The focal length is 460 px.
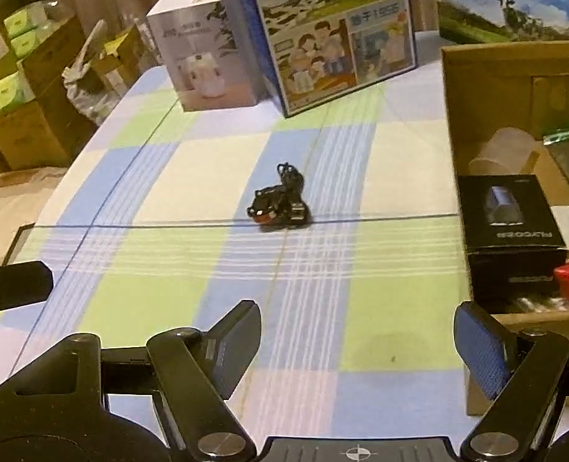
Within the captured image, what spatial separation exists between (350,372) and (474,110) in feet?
1.04

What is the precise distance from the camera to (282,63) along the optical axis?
1.934ft

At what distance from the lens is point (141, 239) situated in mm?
549

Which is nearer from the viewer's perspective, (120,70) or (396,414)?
(396,414)

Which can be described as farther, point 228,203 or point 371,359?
point 228,203

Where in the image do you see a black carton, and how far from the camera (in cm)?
(511, 233), 31.7 cm

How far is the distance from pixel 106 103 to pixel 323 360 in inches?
45.48

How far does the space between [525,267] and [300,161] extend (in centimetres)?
32.5

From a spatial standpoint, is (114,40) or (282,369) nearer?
(282,369)

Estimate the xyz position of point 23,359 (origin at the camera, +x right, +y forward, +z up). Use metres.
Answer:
(-0.302, 0.459, -0.148)

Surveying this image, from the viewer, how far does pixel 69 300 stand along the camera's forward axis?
0.51 m

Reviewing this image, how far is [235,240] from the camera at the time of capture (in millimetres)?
506

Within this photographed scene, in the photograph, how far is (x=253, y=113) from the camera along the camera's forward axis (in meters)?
0.68

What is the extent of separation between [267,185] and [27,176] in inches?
44.26

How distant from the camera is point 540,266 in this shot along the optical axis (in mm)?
304

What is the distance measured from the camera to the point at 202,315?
444mm

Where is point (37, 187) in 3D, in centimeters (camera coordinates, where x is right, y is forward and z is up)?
(-75.1, 126.2, 11.6)

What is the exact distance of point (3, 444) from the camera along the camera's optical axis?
5.5 cm
